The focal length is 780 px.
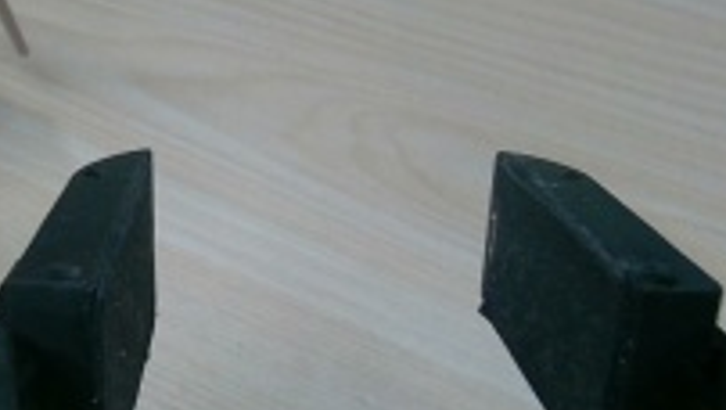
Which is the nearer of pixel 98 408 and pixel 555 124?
pixel 98 408

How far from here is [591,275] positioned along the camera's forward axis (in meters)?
0.080

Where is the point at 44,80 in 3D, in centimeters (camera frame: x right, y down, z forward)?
(-10.9, -4.3, 25.5)

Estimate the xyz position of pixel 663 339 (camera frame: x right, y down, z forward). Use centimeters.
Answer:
(2.6, 1.2, 7.5)

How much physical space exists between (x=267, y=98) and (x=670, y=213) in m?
0.125

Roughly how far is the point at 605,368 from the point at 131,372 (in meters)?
0.047

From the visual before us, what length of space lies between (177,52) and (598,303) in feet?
0.711

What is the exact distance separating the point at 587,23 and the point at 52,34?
193mm

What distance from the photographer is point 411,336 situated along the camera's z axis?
0.205m

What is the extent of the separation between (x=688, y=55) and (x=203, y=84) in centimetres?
16.5

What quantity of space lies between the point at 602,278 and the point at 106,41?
232mm

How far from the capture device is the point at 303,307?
208 mm

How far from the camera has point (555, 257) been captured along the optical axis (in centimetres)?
8.7

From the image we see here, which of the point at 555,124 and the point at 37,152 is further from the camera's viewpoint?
the point at 555,124

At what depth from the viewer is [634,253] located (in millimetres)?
78

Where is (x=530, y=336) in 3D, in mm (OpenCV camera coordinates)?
(18, 15, 93)

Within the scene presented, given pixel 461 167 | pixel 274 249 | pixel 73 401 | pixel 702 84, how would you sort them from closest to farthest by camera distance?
pixel 73 401
pixel 274 249
pixel 461 167
pixel 702 84

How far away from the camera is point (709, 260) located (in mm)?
227

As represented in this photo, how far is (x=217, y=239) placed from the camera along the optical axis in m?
0.220

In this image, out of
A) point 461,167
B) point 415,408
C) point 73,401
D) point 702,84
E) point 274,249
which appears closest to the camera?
point 73,401

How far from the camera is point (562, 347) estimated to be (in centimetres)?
8.6

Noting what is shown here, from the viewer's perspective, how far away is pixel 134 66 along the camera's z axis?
0.261m
